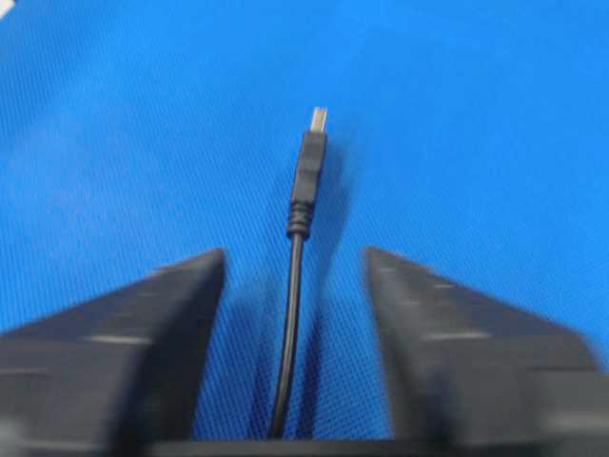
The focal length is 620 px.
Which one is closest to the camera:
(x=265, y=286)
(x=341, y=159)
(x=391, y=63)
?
(x=265, y=286)

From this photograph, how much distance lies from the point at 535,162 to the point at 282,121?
84mm

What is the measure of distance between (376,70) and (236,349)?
0.12 m

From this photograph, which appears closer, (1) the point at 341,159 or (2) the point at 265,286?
(2) the point at 265,286

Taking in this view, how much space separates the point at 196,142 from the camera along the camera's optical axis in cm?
19.8

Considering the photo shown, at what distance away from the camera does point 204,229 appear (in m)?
0.18

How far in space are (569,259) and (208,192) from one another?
0.11 m

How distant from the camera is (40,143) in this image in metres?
0.19

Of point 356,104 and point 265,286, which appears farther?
point 356,104

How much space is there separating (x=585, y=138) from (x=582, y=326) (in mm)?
73

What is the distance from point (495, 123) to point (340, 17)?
0.07m

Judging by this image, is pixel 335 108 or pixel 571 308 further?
pixel 335 108

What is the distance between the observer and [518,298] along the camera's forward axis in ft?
0.57

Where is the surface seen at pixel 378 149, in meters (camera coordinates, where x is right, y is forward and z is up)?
(0.025, 0.203, 0.029)

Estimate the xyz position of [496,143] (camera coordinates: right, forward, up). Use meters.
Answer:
(0.066, 0.208, 0.032)

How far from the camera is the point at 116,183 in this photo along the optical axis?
7.36 inches

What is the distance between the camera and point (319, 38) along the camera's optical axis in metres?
0.23

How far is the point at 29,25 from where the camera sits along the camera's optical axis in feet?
0.73

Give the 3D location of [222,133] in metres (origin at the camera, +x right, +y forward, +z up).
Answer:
(-0.025, 0.200, 0.033)

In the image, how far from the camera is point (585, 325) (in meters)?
0.17

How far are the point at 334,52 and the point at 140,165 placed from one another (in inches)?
3.26

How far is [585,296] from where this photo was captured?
0.579 ft

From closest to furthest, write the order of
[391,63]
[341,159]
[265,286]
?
1. [265,286]
2. [341,159]
3. [391,63]
